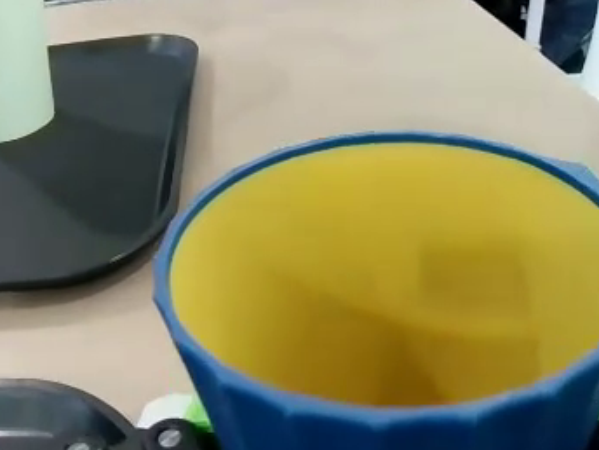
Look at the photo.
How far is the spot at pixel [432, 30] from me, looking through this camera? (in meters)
0.573 m

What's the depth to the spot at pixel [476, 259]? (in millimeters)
127 mm

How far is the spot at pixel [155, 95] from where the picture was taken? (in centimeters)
44.8 cm

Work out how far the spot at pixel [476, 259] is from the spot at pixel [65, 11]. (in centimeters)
71.5 cm

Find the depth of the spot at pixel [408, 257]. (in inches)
5.3 in

